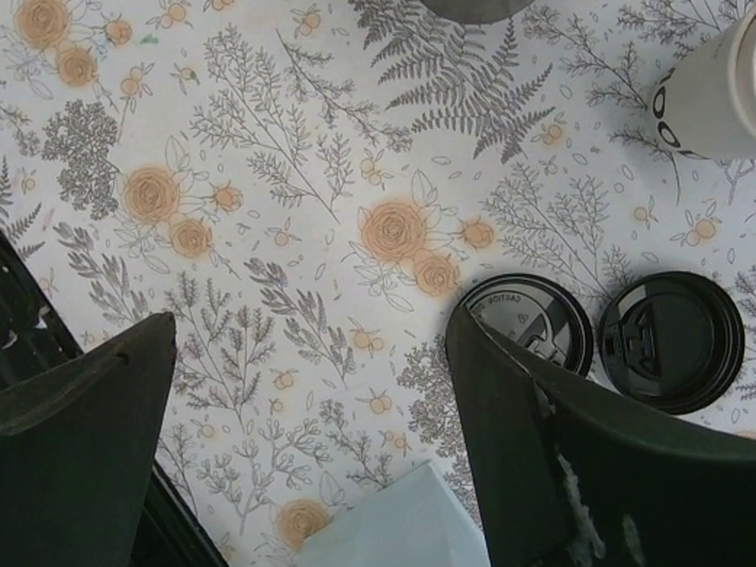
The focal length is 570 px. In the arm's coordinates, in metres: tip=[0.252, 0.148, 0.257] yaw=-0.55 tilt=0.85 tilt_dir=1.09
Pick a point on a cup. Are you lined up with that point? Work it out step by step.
Cup: at (714, 112)
Spot straight below the gripper: (345, 271)
Offset right in the picture: about 0.190 m
Offset up in the picture: about 0.087 m
Picture right, in the arm's axes = (cos(yaw), sin(yaw)) = (cos(-0.55), sin(-0.55)) = (0.853, -0.523)
Picture up, in the arm's axes = (-sin(yaw), cos(yaw)) = (0.523, 0.853)
Move = offset right * picture right + offset up * picture up = 0.190 * (0.853, -0.523) + 0.087 * (0.523, 0.853) = (0.208, -0.025) m
New position = tip + move = (0.252, 0.148) + (0.208, -0.025) = (0.460, 0.123) m
Distance to move = sqrt(0.208^2 + (-0.025)^2) = 0.209 m
Lined up (within 0.02 m)? 0.209 >= 0.02, so no
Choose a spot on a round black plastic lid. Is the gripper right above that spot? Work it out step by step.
Round black plastic lid: at (672, 334)
Spot straight below the gripper: (345, 271)
Offset right in the picture: about 0.214 m
Offset up in the picture: about -0.040 m
Picture right, in the arm's axes = (cos(yaw), sin(yaw)) = (cos(-0.55), sin(-0.55)) = (0.853, -0.523)
Picture up, in the arm's axes = (-sin(yaw), cos(yaw)) = (0.523, 0.853)
Move = offset right * picture right + offset up * picture up = 0.214 * (0.853, -0.523) + (-0.040) * (0.523, 0.853) = (0.162, -0.146) m
New position = tip + move = (0.252, 0.148) + (0.162, -0.146) = (0.414, 0.002) m
Distance to move = sqrt(0.162^2 + (-0.146)^2) = 0.218 m
Lined up (within 0.02 m)? 0.218 >= 0.02, so no
